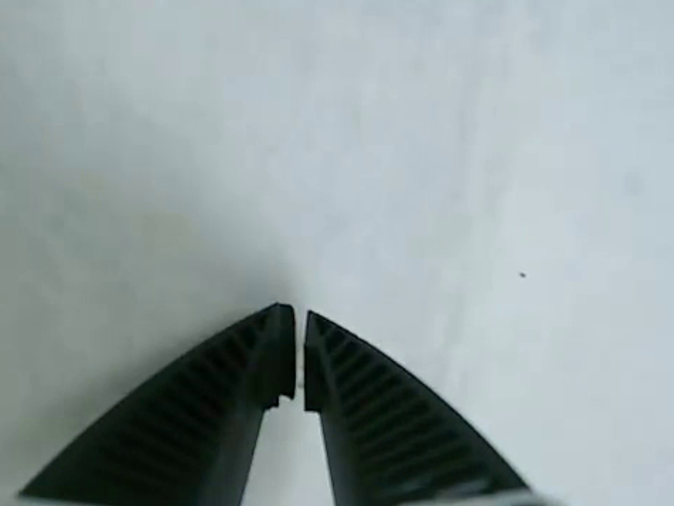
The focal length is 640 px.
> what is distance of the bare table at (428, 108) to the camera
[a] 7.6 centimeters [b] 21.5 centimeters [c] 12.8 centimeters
[c]
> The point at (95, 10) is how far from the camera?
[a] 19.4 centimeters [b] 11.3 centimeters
[b]
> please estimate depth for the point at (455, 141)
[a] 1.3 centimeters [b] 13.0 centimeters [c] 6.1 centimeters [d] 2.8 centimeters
[b]
